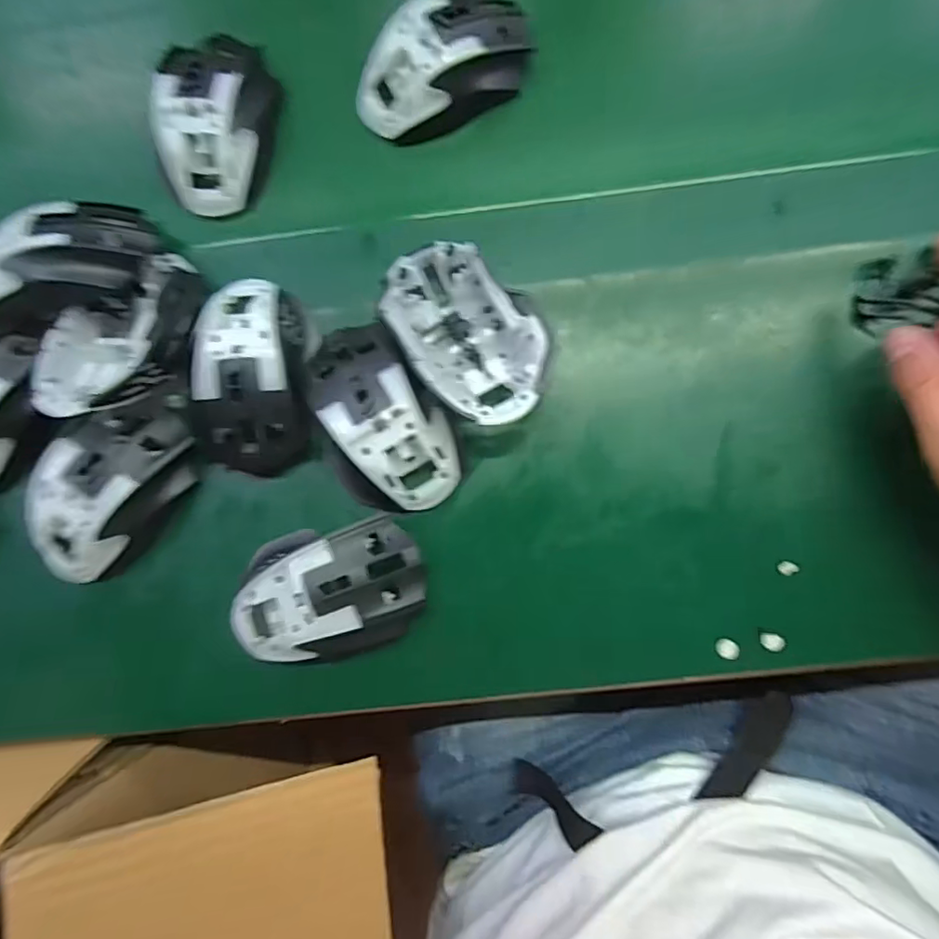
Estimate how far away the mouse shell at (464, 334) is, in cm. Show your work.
Endpoints: (398, 258), (534, 409)
Actual size ≈ 12.0 cm
Size in pixels = √((534 - 398)² + (409 - 258)²) = 203 px
Focal length ≈ 560 px
Depth = focal length × actual size / size in pixels = 560 × 12.0 / 203 = 33.1 cm
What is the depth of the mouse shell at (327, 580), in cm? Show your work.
Endpoints: (230, 613), (426, 574)
Actual size ≈ 11.6 cm
Size in pixels = √((426 - 230)² + (613 - 574)²) = 200 px
Depth = focal length × actual size / size in pixels = 560 × 11.6 / 200 = 32.5 cm
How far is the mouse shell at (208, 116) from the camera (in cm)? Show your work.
Endpoints: (215, 34), (215, 219)
Actual size ≈ 11.8 cm
Size in pixels = 219 - 34 = 185 px
Depth = focal length × actual size / size in pixels = 560 × 11.8 / 185 = 35.7 cm
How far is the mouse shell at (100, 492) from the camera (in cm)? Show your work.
Endpoints: (173, 406), (45, 567)
Actual size ≈ 12.3 cm
Size in pixels = √((173 - 45)² + (567 - 406)²) = 206 px
Depth = focal length × actual size / size in pixels = 560 × 12.3 / 206 = 33.4 cm
